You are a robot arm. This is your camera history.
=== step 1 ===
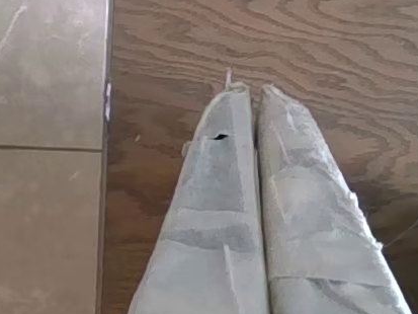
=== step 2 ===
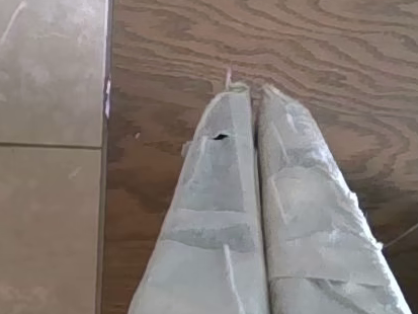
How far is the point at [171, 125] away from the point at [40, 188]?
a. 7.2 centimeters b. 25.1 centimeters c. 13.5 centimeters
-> c. 13.5 centimeters
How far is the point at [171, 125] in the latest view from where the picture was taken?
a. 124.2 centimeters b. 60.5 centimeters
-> b. 60.5 centimeters
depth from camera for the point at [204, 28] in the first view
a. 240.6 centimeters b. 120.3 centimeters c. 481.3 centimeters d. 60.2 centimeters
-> d. 60.2 centimeters
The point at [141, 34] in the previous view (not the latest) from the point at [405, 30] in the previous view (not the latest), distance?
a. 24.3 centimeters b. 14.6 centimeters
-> a. 24.3 centimeters
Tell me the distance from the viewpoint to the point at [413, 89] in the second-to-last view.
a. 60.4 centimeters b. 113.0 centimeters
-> a. 60.4 centimeters
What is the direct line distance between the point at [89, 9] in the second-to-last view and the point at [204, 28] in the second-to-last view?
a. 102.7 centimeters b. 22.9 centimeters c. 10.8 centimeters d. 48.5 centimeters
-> c. 10.8 centimeters
